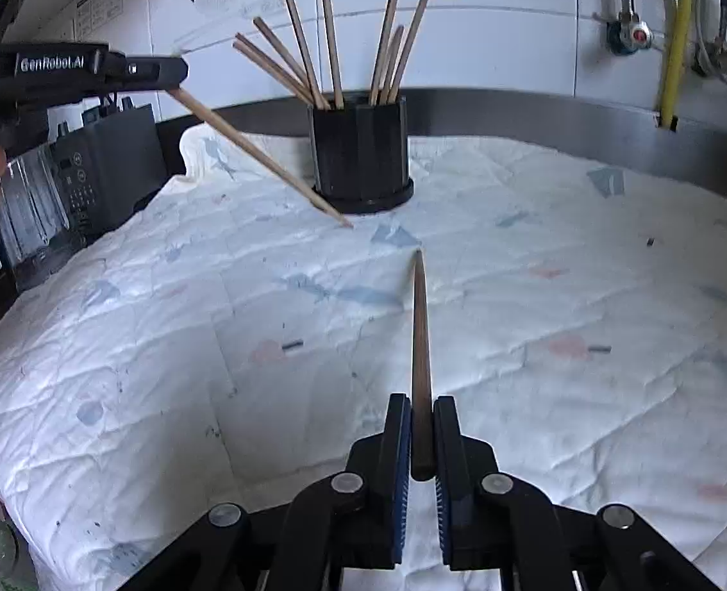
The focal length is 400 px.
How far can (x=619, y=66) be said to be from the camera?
33.7cm

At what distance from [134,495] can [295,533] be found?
14.3 centimetres

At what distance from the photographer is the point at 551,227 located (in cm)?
32.9

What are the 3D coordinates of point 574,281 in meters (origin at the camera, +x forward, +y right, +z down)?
(0.255, 0.151, -0.011)

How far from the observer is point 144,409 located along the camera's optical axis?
19.8 cm

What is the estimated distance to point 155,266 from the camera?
347 mm

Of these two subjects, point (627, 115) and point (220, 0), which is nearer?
point (627, 115)

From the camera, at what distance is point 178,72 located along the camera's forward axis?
186mm

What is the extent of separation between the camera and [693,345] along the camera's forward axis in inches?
7.13

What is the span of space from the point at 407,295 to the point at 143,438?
0.617 ft

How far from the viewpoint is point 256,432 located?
18.0 centimetres

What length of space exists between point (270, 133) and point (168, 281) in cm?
29.5

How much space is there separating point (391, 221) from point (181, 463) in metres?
0.277

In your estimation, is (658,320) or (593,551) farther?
(658,320)

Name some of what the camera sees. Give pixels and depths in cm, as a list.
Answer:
- quilted cloth [608,307]: 22.6 cm
- black holder [360,156]: 36.3 cm

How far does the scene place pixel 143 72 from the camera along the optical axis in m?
0.166

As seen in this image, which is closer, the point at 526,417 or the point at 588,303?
the point at 526,417

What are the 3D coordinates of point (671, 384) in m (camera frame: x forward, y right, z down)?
(0.162, 0.165, 0.049)
